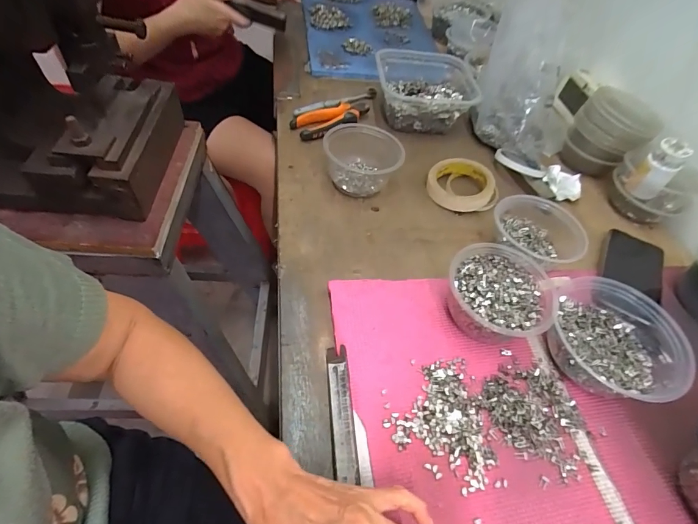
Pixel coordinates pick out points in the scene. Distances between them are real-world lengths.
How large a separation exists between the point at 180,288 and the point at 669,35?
1.039 meters

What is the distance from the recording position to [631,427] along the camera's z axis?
1.250 ft

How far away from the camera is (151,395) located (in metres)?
0.320

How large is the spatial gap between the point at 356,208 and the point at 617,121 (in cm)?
44.7

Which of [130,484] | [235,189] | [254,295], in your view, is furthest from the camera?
[254,295]

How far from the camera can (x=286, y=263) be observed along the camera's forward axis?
46.7cm

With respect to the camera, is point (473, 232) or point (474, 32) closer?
point (473, 232)

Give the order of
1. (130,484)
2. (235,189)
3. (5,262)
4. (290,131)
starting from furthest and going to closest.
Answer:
(235,189) → (290,131) → (130,484) → (5,262)

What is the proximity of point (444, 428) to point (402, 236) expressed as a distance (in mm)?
254

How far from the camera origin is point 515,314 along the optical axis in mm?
396

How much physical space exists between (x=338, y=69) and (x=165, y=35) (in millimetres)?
341

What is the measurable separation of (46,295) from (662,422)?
552 mm

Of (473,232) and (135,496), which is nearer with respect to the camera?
(135,496)

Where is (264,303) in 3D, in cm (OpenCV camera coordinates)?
(-23.1, 11.4, 103.7)

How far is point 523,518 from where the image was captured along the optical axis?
1.064 ft

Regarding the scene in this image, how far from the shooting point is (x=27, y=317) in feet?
0.762

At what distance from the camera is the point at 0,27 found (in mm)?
373

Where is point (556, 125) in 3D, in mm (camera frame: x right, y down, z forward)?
(391, -257, 714)

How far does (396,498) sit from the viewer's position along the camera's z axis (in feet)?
0.950

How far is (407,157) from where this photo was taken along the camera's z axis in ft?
2.027

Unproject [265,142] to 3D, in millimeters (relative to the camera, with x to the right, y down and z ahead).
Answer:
(-170, -243, 773)

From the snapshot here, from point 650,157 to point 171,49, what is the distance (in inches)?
34.18

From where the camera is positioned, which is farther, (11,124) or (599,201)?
(599,201)
